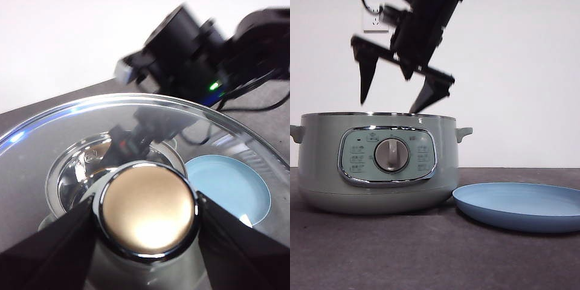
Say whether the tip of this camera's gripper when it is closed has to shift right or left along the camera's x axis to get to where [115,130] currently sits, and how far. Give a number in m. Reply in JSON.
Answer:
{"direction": "left", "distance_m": 0.026}

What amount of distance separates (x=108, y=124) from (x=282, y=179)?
0.136 metres

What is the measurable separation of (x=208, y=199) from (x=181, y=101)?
0.119m

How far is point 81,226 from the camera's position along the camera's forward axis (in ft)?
0.325

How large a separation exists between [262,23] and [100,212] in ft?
0.808

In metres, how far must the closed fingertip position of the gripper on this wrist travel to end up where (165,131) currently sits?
0.110

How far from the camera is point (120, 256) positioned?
97 mm

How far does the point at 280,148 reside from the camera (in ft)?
2.343

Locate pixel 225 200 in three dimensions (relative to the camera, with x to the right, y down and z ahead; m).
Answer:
(0.172, 0.118, 0.586)

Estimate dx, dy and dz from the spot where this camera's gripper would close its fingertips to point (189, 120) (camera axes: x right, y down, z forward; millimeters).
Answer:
(36, -47, 92)

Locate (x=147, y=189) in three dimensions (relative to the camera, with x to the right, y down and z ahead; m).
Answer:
(0.001, 0.018, 0.110)

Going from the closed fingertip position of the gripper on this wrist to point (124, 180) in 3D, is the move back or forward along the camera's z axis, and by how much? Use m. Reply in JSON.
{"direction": "back", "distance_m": 0.020}

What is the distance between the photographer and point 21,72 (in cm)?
77.8

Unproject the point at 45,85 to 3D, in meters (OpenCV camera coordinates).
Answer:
(-0.306, -0.182, 0.844)

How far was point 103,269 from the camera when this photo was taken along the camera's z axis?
118 mm

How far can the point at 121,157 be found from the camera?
0.781 ft

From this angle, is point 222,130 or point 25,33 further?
point 25,33

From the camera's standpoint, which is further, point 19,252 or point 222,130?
point 222,130

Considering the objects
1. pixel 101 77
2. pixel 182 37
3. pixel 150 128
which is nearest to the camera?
pixel 150 128

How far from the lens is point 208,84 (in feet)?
1.022

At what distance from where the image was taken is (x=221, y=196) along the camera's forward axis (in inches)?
23.40

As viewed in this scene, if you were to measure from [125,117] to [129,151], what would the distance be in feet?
0.101

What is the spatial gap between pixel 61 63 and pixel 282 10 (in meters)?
0.691

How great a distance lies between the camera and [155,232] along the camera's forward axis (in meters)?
0.100

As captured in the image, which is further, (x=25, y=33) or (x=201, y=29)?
(x=25, y=33)

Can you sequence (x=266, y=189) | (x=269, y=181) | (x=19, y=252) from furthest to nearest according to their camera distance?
1. (x=266, y=189)
2. (x=269, y=181)
3. (x=19, y=252)

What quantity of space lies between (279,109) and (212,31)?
643 mm
